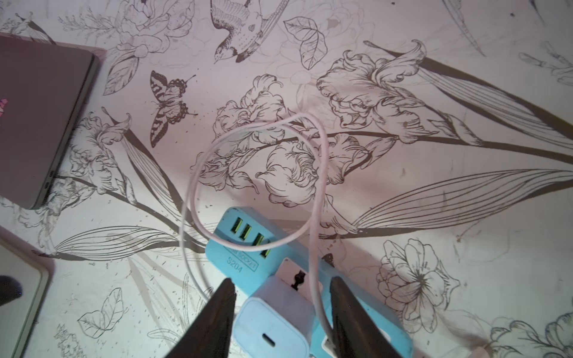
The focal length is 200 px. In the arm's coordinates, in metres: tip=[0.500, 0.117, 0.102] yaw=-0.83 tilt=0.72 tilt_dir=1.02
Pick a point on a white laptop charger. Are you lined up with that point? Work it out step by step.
White laptop charger: pixel (275, 316)
Going straight down, the gripper lands at: (300, 266)
Offset right in the picture ≈ -0.008 m
Offset up in the picture ≈ -0.017 m
Picture right, in the arm's axes = (cos(yaw), sin(yaw)) = (cos(-0.83), sin(-0.83)) = (0.675, -0.738)
Picture up, in the arm's axes = (-sin(yaw), cos(yaw)) = (0.738, 0.675)
Move = offset right × picture right + offset up × picture up = -0.008 × (0.675, -0.738) + (-0.017) × (0.738, 0.675) = (-0.018, -0.006) m
Goal = tip + move = (0.500, 0.117) + (-0.018, -0.006) = (0.482, 0.111) m
Distance to move = √((-0.018)² + (-0.006)²) = 0.019 m
Lined up (within 0.02 m)? 0.019 < 0.02, so yes
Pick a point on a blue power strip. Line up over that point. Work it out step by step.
Blue power strip: pixel (236, 254)
Going straight down, the gripper lands at: (300, 266)
Offset right in the picture ≈ -0.053 m
Offset up in the picture ≈ 0.006 m
Picture right, in the arm's axes = (cos(yaw), sin(yaw)) = (cos(-0.83), sin(-0.83)) = (0.675, -0.738)
Picture up, in the arm's axes = (-sin(yaw), cos(yaw)) = (0.738, 0.675)
Move = offset right × picture right + offset up × picture up = -0.053 × (0.675, -0.738) + 0.006 × (0.738, 0.675) = (-0.031, 0.043) m
Goal = tip + move = (0.500, 0.117) + (-0.031, 0.043) = (0.469, 0.160) m
Distance to move = √((-0.031)² + 0.043²) = 0.053 m
Lined up before the move (within 0.02 m)? 0.053 ≥ 0.02, so no
